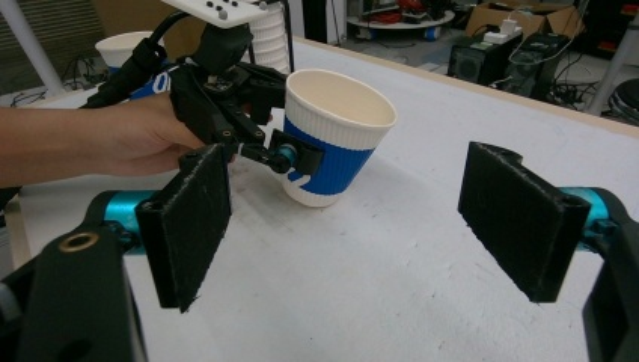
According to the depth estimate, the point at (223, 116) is 224 mm from the camera.
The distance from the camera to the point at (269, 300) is 216 mm.
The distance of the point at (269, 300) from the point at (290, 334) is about 27 mm.
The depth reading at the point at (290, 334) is 198 mm.
